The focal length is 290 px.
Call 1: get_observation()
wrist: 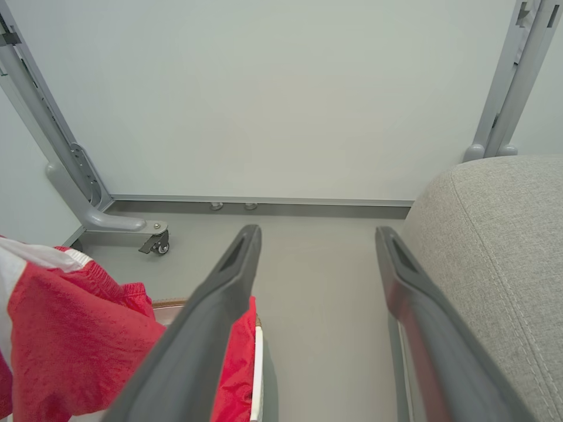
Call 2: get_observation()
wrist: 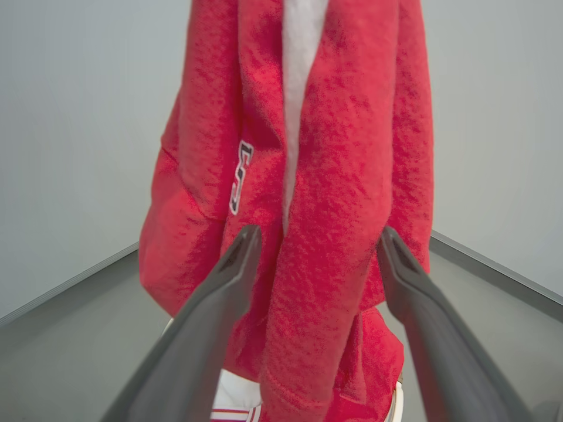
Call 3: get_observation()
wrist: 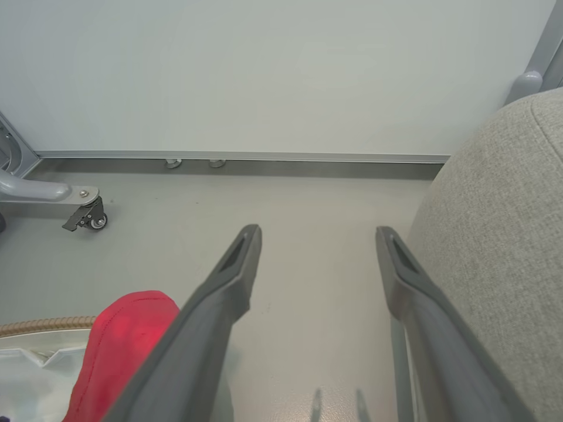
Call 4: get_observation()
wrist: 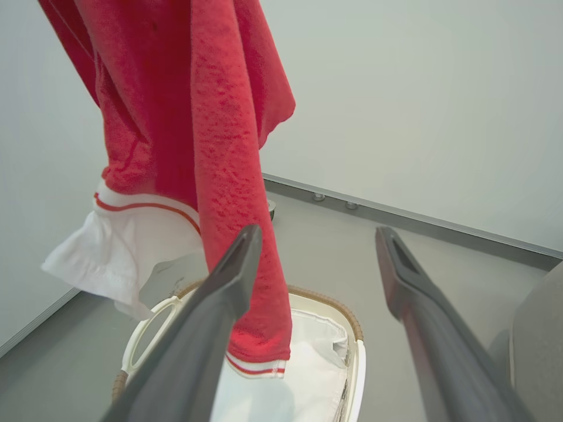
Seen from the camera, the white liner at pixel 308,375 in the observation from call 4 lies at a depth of forty-five centimetres.
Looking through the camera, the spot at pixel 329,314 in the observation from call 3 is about forty-two centimetres away.
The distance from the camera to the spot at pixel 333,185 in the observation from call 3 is sixty centimetres.
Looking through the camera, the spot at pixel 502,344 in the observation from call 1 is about twenty centimetres away.
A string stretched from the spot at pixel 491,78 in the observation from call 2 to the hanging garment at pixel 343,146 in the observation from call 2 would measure fifty-two centimetres.
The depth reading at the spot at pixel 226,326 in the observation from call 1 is eight centimetres.
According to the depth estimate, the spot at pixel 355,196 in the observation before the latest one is fifty-seven centimetres from the camera.
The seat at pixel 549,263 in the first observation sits twenty-one centimetres from the camera.
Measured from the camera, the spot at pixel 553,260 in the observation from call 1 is twenty-one centimetres away.
